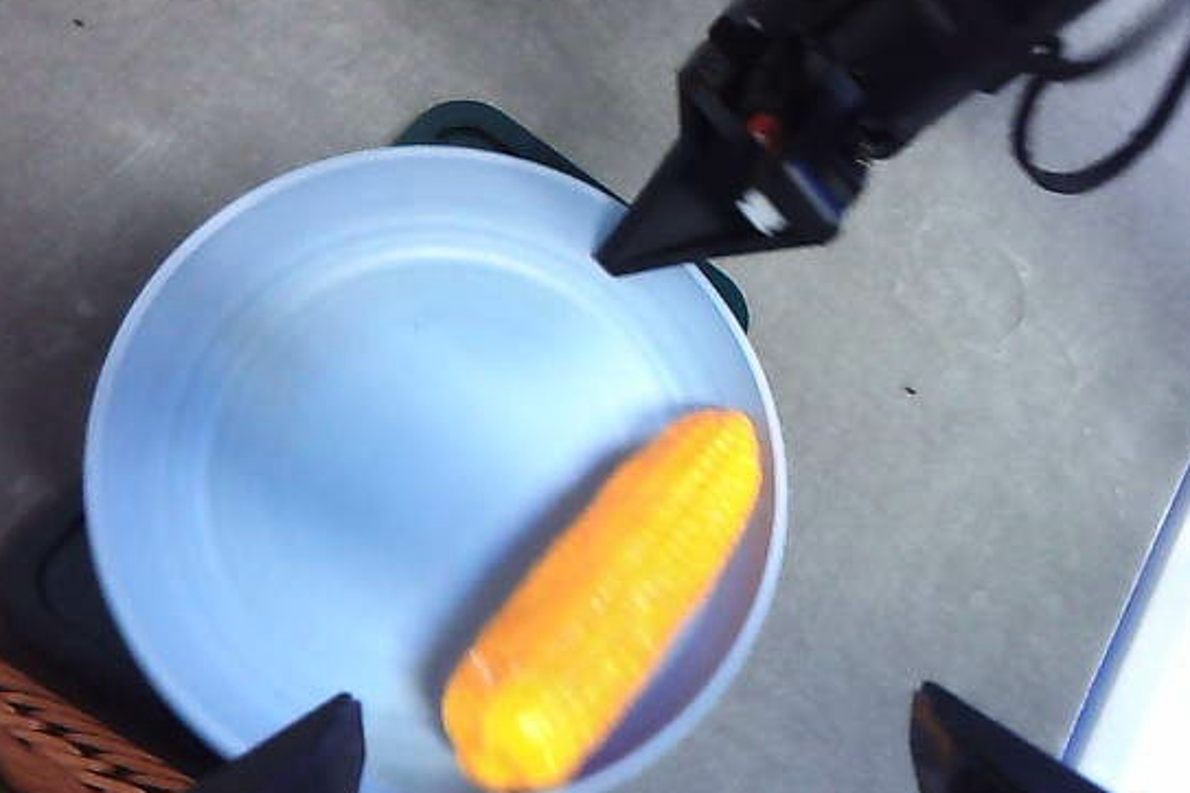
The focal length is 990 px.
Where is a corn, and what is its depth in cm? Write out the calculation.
Position in the image: (605, 601)
Edge pixels: (543, 552), (674, 644)
Apparent size = sqrt((674 - 543)**2 + (644 - 552)**2) = 160 px
Real size ~ 5.2 cm
Distance = focal length * real size / apparent size = 990 * 5.2 / 160 = 32.2 cm
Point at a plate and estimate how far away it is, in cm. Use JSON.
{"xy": [340, 454], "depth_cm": 33.7}
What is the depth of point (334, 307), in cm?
35.5
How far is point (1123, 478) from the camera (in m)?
0.453
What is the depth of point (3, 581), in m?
0.338
